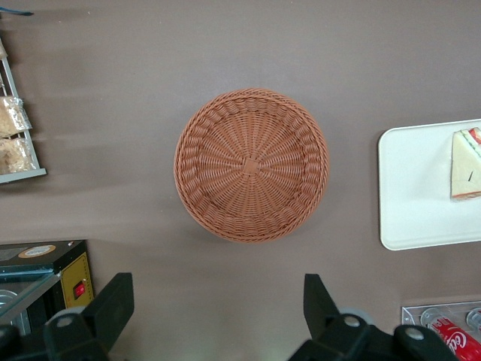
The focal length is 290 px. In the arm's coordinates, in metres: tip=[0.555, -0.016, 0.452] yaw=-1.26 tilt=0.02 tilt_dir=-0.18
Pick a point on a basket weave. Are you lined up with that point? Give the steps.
Basket weave: at (251, 165)
Spot straight below the gripper: (233, 179)
Gap right in the image: about 0.038 m
Gap up in the image: about 0.027 m
Image right, in the arm's axes = (cos(yaw), sin(yaw)) = (cos(-1.26), sin(-1.26)) = (0.306, -0.952)
Image up, in the arm's axes = (-sin(yaw), cos(yaw)) = (0.952, 0.306)
Move = gap right * image right + gap up * image up = 0.038 * (0.306, -0.952) + 0.027 * (0.952, 0.306) = (0.037, -0.028) m
New position = tip + move = (0.555, -0.016) + (0.037, -0.028) = (0.592, -0.044) m
Length of the move = sqrt(0.037^2 + (-0.028)^2) = 0.046 m
Lined up (within 0.02 m)? 0.046 >= 0.02, so no
